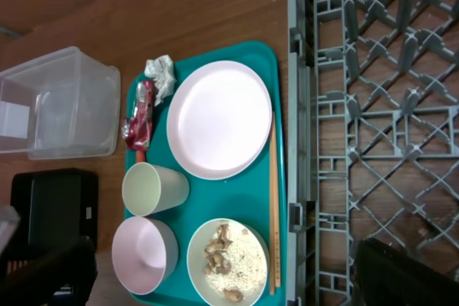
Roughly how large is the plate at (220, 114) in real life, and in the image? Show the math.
True size ≈ 18.5 cm
Edge pixels: (219, 61), (219, 179)
Size in the image = 179 − 61 = 118 px
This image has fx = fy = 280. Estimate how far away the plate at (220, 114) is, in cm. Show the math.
Distance from the camera = focal length × true size / size in the image = 280 × 18.5 / 118 = 43.9 cm
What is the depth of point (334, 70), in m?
0.368
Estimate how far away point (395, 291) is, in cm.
7.5
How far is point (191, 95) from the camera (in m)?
0.474
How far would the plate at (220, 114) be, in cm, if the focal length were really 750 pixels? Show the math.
Distance from the camera = focal length × true size / size in the image = 750 × 18.5 / 118 = 117.6 cm
